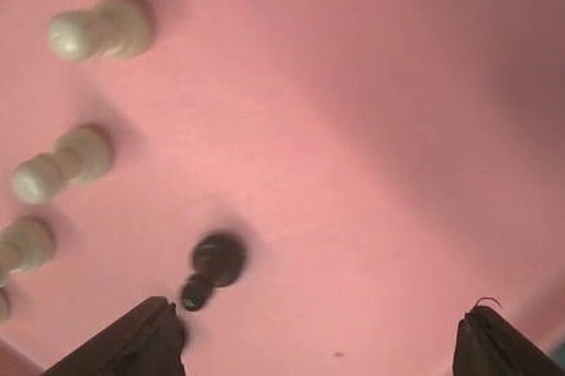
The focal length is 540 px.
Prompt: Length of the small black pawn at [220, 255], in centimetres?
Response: approximately 2.2 cm

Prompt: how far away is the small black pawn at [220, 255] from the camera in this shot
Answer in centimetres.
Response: approximately 15.3 cm

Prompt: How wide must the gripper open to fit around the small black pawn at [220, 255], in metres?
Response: approximately 0.013 m

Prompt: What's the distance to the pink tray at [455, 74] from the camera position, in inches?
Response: approximately 5.2 in

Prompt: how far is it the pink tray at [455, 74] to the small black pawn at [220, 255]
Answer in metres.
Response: approximately 0.081 m

